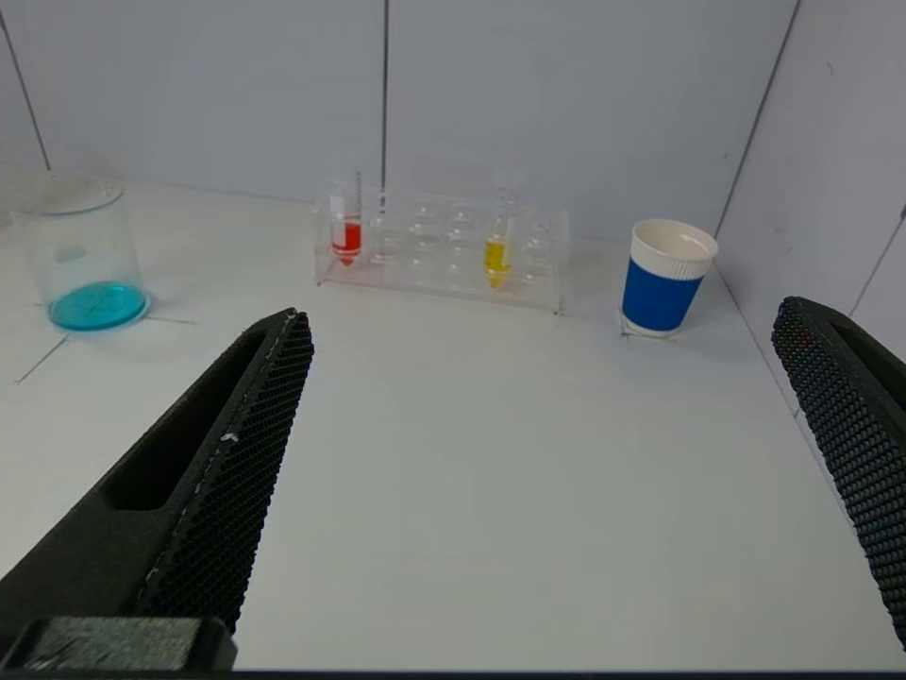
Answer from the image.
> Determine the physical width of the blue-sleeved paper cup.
2.4 inches or so.
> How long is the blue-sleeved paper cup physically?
I make the blue-sleeved paper cup about 4.2 inches.
